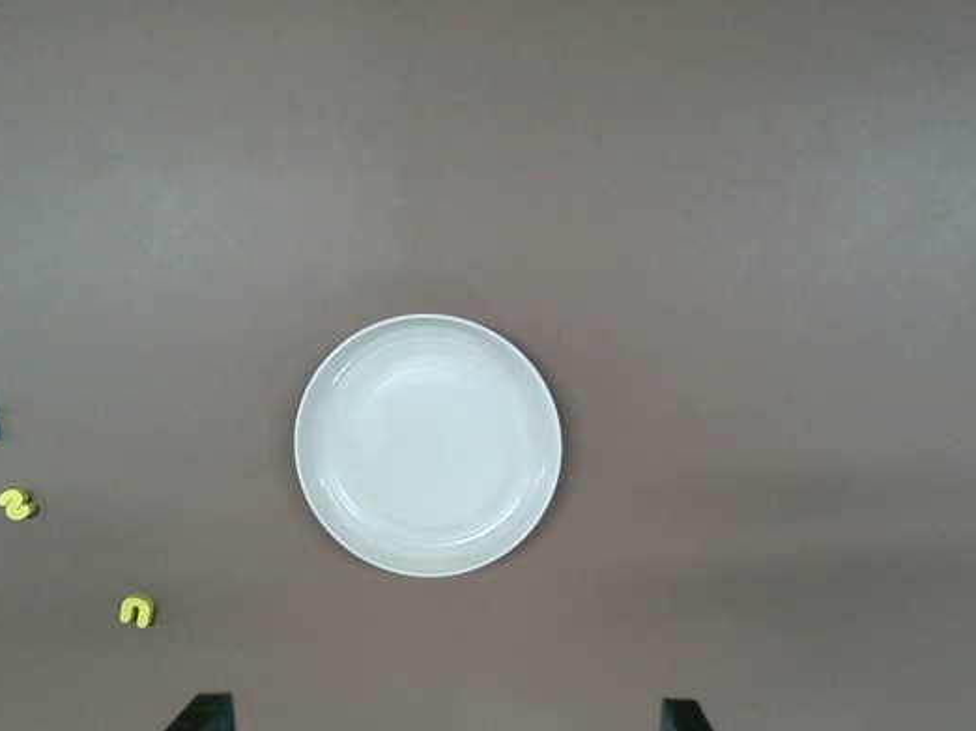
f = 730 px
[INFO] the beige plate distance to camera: 55.5 centimetres
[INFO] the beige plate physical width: 19.8 centimetres
